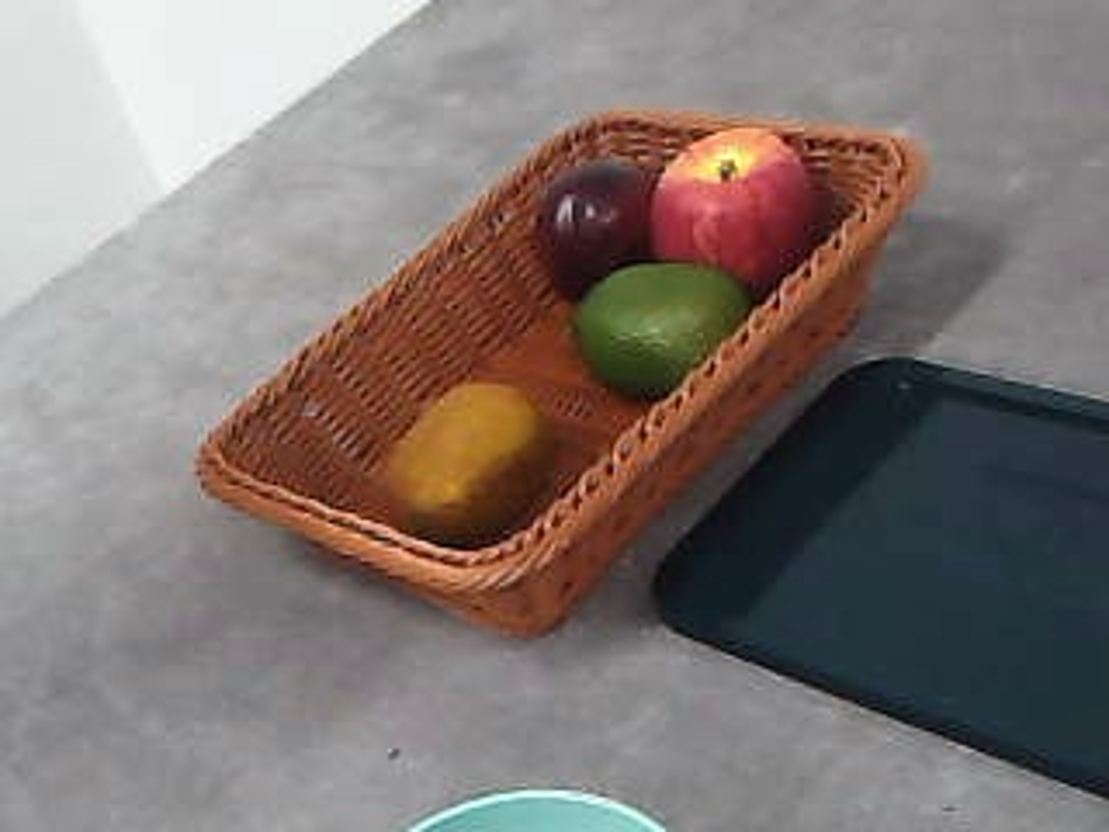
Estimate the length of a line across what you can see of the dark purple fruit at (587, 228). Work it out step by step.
Actual size ≈ 5.1 cm
Edges: (537, 222), (647, 237)
Size in the image = √((647 − 537)² + (237 − 222)²) = 111 px
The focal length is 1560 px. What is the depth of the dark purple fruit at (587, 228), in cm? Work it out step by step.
Depth = focal length × actual size / size in the image = 1560 × 5.1 / 111 = 71.7 cm
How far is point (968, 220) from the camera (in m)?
0.698
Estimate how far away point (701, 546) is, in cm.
60.0
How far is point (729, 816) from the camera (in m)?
0.510
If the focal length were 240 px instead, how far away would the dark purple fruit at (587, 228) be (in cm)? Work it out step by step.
Depth = focal length × actual size / size in the image = 240 × 5.1 / 111 = 11.0 cm
